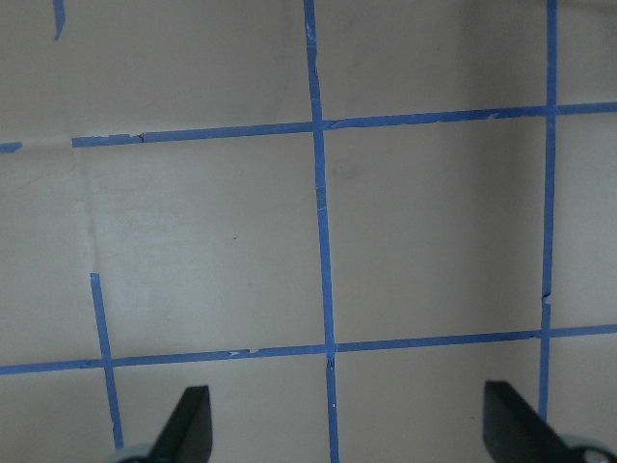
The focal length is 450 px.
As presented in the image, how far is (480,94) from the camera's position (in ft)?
1.488

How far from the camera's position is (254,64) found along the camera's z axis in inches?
17.58

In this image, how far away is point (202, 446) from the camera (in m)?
0.136

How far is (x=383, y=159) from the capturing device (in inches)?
18.27

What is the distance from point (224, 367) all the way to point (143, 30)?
36.2 cm

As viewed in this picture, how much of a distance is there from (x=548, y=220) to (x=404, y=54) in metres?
0.231

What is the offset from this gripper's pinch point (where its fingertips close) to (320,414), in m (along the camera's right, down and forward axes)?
(0.000, 0.152, 0.353)

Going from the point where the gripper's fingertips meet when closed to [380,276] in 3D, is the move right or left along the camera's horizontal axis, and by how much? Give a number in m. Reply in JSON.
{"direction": "right", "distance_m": 0.064}

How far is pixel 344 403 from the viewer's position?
0.511 metres

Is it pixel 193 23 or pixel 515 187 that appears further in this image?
pixel 515 187

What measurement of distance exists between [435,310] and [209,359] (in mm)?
256

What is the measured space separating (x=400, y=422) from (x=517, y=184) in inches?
11.66

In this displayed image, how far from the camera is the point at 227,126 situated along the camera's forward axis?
45.7cm

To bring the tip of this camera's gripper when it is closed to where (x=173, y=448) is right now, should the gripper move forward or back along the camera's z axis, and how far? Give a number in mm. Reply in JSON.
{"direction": "back", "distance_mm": 49}

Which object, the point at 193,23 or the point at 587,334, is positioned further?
the point at 587,334

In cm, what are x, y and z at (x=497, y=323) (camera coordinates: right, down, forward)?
(20.8, 10.2, 49.7)

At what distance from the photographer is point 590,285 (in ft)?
1.608

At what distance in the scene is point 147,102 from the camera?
0.452 meters

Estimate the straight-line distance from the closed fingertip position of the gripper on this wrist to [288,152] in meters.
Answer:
0.334

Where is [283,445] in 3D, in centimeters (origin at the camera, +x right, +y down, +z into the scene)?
(-3.1, 24.8, 51.9)

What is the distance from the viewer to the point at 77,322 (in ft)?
1.609

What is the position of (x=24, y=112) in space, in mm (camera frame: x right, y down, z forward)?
(-289, -121, 452)

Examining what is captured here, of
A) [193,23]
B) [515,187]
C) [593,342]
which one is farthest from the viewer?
[593,342]

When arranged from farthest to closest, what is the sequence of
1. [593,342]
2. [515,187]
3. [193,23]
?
1. [593,342]
2. [515,187]
3. [193,23]

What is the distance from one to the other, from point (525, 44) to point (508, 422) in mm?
430

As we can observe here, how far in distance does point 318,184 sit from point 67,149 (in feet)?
0.854

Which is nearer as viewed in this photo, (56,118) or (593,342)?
(56,118)
